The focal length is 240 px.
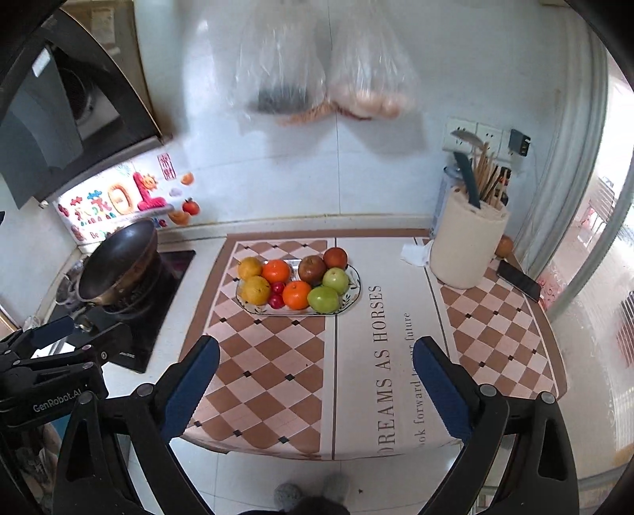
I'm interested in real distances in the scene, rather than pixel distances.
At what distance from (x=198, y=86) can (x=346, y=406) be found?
0.741m

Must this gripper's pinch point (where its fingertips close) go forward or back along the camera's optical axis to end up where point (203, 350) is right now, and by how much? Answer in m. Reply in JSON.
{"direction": "back", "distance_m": 0.030}

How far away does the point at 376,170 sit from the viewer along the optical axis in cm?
57.2

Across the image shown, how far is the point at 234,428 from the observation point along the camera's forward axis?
35.3cm

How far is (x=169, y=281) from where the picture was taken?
0.614 m

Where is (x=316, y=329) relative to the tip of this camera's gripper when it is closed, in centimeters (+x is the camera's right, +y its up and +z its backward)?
(0.0, -8.6, -36.2)

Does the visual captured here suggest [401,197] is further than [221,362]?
Yes

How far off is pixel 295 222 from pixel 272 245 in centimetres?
9.4

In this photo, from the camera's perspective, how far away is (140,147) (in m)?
0.415

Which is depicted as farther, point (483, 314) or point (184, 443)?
point (184, 443)

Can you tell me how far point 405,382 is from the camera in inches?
15.51

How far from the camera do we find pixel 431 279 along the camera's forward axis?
21.75 inches

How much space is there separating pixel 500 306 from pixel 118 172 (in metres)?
1.158

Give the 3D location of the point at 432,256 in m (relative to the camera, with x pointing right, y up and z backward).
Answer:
(0.287, 0.030, -0.550)

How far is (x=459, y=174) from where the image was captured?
0.484 metres

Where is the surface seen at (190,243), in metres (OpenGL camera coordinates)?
(-0.409, 0.083, -0.727)

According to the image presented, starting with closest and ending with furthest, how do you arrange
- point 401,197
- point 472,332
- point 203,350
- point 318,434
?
point 203,350, point 318,434, point 472,332, point 401,197

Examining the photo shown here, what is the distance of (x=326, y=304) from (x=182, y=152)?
1.771 ft

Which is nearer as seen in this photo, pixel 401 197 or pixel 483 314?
pixel 483 314

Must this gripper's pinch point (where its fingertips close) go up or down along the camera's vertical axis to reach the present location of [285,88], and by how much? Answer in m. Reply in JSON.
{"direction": "up", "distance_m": 0.355}

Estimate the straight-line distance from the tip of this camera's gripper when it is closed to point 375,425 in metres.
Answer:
0.330

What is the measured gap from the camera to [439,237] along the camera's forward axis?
515mm

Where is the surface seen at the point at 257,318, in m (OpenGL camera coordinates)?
(-0.126, -0.108, -0.518)

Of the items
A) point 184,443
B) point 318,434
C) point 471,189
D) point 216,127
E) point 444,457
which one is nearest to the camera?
point 318,434

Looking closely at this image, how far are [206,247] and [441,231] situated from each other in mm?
659

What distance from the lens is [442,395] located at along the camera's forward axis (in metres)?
0.082

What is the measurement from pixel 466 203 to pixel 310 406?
1.627 ft
